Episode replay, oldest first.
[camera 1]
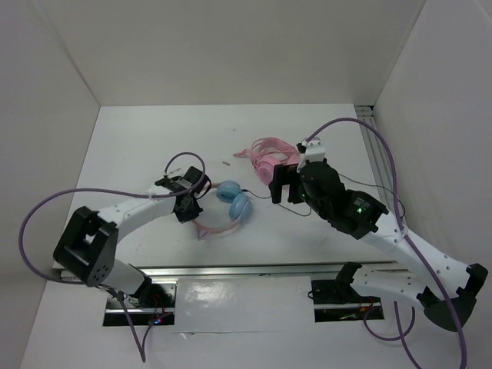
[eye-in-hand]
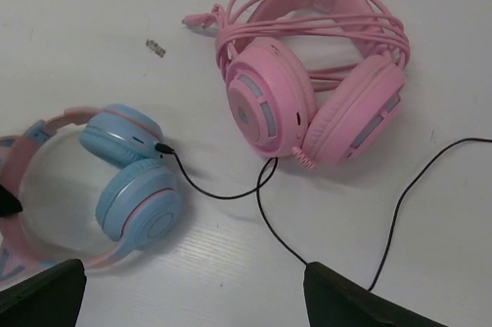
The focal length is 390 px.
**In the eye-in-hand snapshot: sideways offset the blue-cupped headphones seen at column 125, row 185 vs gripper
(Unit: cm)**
Left by 6.9 cm

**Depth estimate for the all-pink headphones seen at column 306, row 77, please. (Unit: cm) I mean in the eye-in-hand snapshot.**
31.1 cm

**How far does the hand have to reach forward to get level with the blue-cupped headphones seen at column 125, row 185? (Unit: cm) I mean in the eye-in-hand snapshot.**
16.5 cm

